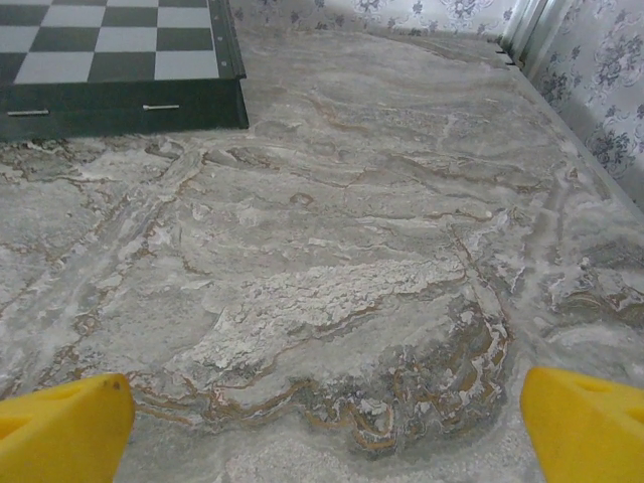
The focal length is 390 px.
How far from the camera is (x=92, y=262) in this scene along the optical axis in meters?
0.205

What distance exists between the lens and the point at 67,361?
0.562 feet

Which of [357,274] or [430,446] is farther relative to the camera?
[357,274]

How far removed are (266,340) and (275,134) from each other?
0.545 ft

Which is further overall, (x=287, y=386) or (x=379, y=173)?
(x=379, y=173)

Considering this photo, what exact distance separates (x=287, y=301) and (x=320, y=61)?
26.9cm

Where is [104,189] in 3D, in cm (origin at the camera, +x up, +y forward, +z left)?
(3.2, 24.0, 13.5)

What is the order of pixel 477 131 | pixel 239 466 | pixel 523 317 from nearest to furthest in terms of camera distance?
pixel 239 466, pixel 523 317, pixel 477 131

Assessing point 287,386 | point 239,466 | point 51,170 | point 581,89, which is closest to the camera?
point 239,466

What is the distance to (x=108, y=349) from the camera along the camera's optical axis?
176 millimetres

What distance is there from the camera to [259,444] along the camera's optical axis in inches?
6.23

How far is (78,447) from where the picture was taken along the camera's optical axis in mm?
76

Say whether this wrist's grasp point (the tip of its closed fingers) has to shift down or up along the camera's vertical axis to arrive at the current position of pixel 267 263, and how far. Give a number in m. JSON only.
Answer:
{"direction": "up", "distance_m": 0.024}

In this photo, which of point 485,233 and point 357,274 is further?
point 485,233

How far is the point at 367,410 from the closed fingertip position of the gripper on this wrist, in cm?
8.9

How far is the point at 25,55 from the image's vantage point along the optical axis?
0.254 metres

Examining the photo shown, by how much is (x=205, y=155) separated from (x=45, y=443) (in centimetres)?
22.6

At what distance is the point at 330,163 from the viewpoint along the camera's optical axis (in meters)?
0.278

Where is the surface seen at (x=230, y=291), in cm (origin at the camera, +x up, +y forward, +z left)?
(-2.5, 20.3, 4.8)

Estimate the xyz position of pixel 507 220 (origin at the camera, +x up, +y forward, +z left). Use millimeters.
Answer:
(14, 259, -122)

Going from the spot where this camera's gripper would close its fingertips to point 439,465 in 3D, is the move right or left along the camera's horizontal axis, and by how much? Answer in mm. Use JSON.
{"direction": "right", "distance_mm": 46}

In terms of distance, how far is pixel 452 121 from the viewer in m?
0.332

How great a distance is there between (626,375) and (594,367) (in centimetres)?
1.6

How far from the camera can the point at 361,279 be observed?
0.216 metres

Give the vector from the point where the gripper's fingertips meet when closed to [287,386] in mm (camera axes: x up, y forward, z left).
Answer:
(-29, 81, 17)

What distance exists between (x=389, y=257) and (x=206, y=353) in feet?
0.369

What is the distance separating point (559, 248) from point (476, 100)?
17.6 cm
